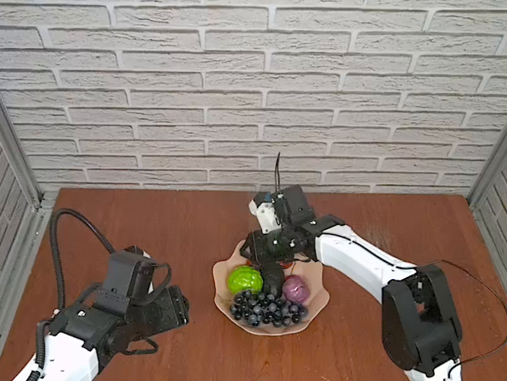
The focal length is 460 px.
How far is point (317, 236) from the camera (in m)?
0.773
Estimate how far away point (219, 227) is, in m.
1.185
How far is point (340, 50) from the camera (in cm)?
97.4
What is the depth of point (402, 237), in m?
1.177
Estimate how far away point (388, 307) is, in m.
0.627
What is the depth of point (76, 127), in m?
1.123
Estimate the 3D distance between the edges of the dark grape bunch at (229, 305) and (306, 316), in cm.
16.2
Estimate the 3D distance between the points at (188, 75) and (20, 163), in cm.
49.1
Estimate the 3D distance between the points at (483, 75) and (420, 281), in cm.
63.1
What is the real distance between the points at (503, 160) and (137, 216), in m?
0.940
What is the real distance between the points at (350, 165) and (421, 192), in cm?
23.0
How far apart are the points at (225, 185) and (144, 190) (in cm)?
22.2
